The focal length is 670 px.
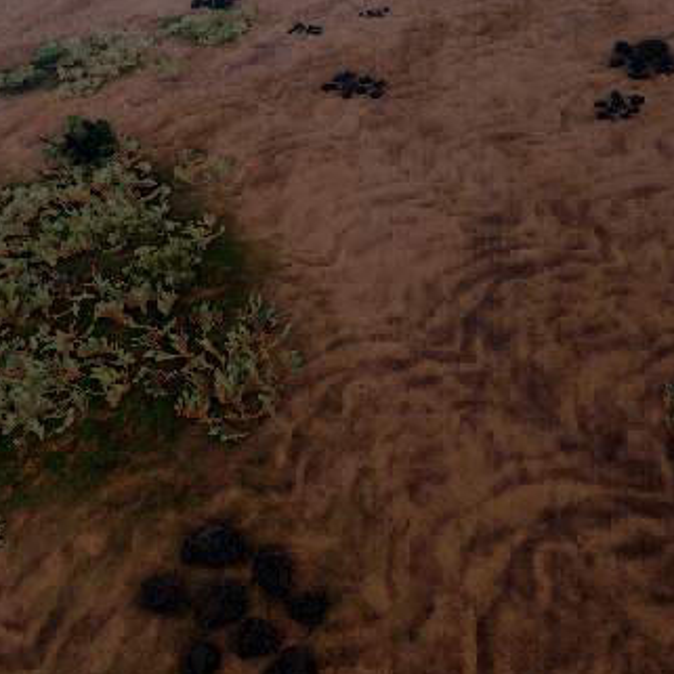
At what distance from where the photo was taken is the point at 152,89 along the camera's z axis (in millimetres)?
8079

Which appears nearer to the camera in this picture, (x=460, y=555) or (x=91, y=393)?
(x=460, y=555)

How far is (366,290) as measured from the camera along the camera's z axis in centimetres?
489

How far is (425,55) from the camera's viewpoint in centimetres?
783

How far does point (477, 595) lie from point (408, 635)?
36cm

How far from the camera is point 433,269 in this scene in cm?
498

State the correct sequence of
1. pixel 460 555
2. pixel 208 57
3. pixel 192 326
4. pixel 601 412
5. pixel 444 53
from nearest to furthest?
pixel 460 555 → pixel 601 412 → pixel 192 326 → pixel 444 53 → pixel 208 57

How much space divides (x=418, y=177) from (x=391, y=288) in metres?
1.55

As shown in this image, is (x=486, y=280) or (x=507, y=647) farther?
(x=486, y=280)

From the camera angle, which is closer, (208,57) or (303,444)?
(303,444)

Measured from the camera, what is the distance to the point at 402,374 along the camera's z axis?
4236mm

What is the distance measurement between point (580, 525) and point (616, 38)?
615cm

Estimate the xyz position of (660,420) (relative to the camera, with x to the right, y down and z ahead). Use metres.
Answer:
(1.71, 0.41, 3.82)

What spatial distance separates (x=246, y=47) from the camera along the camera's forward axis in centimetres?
881

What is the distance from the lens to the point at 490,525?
3501mm

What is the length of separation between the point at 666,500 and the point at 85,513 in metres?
2.98

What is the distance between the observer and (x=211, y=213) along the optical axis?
19.0ft

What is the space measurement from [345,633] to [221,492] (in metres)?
1.00

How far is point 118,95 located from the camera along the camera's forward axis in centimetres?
806

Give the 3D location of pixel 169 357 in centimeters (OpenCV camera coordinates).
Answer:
(-112, 11, 444)

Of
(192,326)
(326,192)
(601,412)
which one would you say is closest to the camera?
(601,412)

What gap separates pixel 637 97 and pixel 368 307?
3794 millimetres

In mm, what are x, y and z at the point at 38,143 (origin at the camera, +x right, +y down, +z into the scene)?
(-3408, -2217, 7216)
